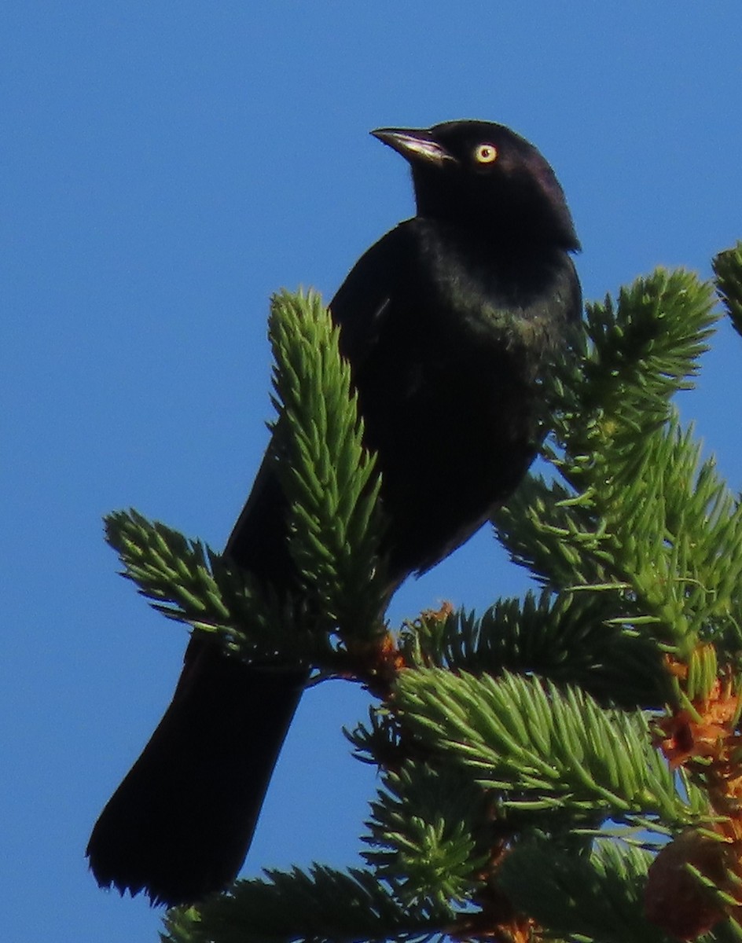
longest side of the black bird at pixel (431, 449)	20.5 cm
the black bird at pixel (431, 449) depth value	54.0 cm
